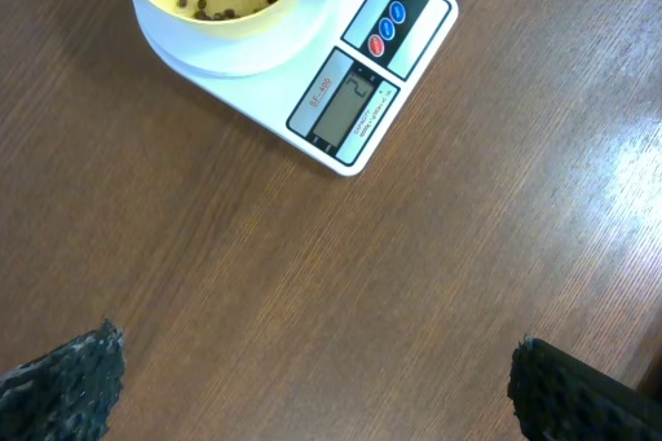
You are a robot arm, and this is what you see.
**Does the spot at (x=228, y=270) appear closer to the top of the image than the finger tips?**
Yes.

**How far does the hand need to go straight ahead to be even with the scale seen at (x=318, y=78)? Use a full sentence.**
The gripper's remaining advance to be level with the scale seen at (x=318, y=78) is 23.3 cm.

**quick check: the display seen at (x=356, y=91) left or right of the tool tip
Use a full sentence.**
With respect to the fingers, the display seen at (x=356, y=91) is located on the right.

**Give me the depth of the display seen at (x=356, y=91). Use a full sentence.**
Measured from the camera, the display seen at (x=356, y=91) is 29.6 cm away.

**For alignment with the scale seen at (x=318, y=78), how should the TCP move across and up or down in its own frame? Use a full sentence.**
In the plane normal to the approach direction, the tool must move to align with the scale seen at (x=318, y=78) by 0.3 cm to the left and 2.5 cm up.

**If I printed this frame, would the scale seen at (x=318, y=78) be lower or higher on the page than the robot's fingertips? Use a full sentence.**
The scale seen at (x=318, y=78) is higher in the frame.

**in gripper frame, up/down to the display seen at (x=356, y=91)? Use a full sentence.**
The TCP, moving up or down in the tool frame to center on the display seen at (x=356, y=91), needs to go 1.7 cm up.

